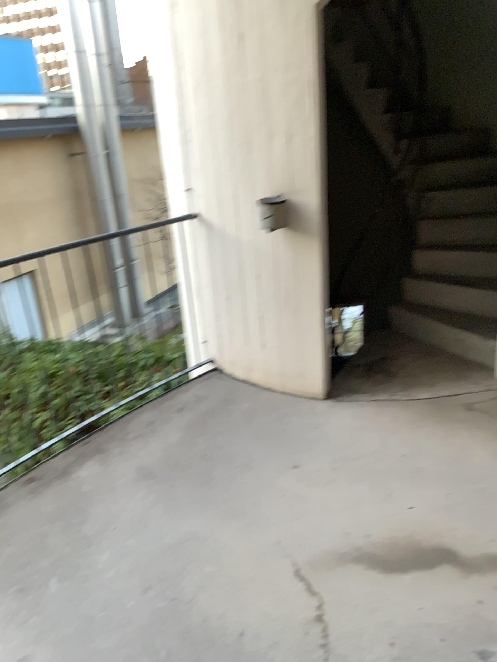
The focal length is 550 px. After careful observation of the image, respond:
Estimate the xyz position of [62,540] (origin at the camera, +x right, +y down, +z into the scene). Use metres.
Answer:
(-0.74, 0.86, 2.20)

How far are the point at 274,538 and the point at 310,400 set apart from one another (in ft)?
3.65

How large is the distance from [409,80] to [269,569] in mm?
3857

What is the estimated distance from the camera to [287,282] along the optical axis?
3043 millimetres

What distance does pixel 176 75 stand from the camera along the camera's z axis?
3193 millimetres

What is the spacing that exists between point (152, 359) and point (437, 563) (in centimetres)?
196

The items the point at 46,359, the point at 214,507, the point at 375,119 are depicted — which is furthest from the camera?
the point at 375,119

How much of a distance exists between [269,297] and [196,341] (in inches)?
36.4

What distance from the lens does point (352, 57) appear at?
4.09 meters

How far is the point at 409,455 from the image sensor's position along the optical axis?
2.60m

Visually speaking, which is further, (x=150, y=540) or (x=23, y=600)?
(x=150, y=540)

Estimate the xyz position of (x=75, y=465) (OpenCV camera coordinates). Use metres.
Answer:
(-0.84, 0.69, 2.68)

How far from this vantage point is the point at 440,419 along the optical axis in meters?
2.88

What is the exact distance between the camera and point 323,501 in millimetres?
2326

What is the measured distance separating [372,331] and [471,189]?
1279mm

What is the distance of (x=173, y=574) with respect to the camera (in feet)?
6.59

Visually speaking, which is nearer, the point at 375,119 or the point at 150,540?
the point at 150,540

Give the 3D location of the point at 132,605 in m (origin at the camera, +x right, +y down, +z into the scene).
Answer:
(-0.39, 0.96, 1.89)

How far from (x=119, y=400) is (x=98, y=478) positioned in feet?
2.08

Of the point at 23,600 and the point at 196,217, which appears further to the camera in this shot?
the point at 196,217

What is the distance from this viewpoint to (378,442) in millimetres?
2717

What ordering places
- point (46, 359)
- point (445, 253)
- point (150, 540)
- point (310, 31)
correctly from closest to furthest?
point (150, 540), point (310, 31), point (46, 359), point (445, 253)

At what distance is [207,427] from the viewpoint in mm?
2957
